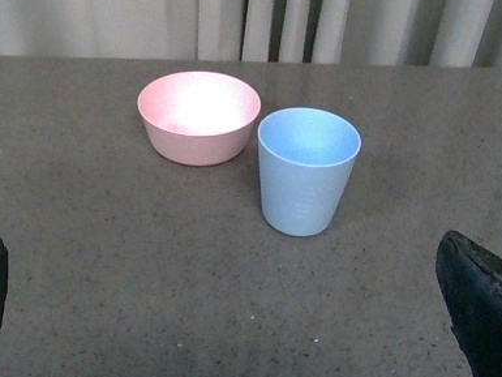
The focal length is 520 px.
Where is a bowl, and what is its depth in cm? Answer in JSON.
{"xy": [198, 115], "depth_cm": 55.9}
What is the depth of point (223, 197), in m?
0.461
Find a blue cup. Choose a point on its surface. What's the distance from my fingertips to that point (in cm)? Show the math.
Where the fingertips would meet: at (218, 248), depth ≈ 10.0 cm
Blue cup: at (309, 145), depth ≈ 43.4 cm
Ahead = object depth - fingertip depth = 43.4 - 10.0 = 33.4 cm
Right of the fingertips ≈ 10.2 cm
Down from the fingertips ≈ -1.1 cm
Straight-line distance = √(ahead² + right² + down²) = √(33.4² + 10.2² + (-1.1)²) = 34.9 cm
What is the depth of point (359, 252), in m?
0.404
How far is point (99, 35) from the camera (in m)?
0.697
